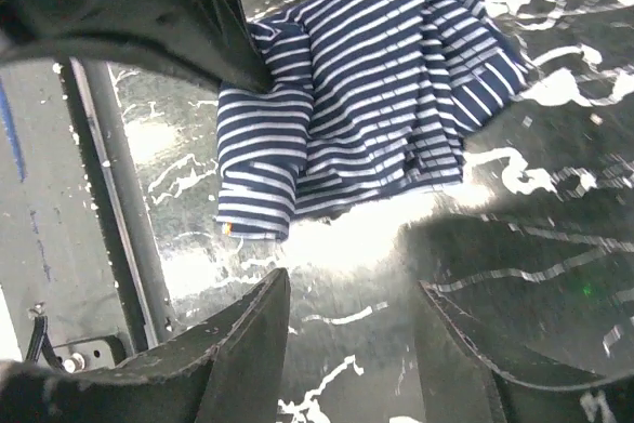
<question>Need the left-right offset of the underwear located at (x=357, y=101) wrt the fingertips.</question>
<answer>right 0.6 cm</answer>
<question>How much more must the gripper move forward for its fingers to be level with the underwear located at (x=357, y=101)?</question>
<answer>9.8 cm</answer>
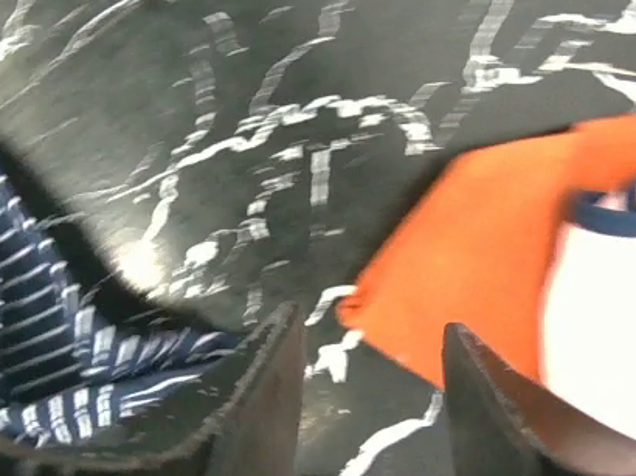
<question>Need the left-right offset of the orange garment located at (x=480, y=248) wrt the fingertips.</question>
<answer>right 3.6 cm</answer>
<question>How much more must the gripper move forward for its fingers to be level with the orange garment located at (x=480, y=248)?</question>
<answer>5.0 cm</answer>
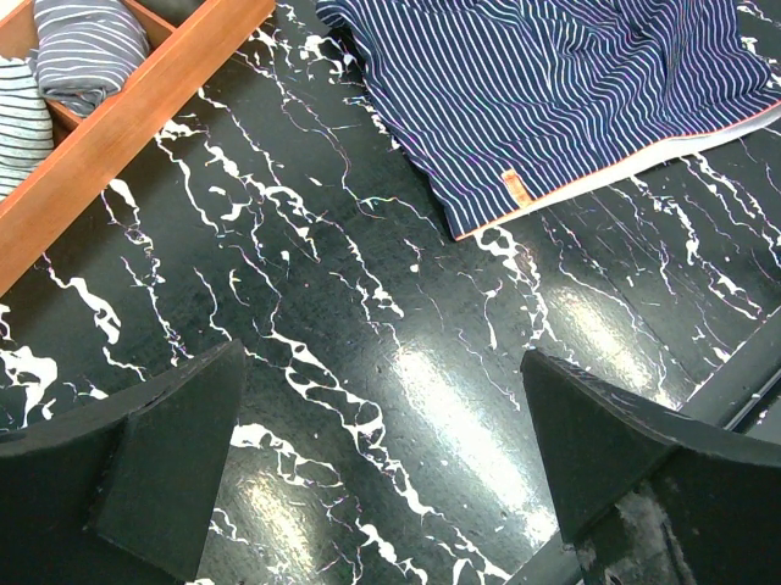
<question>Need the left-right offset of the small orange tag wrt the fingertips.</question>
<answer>right 9.2 cm</answer>
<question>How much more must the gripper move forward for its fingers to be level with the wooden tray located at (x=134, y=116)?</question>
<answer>20.9 cm</answer>
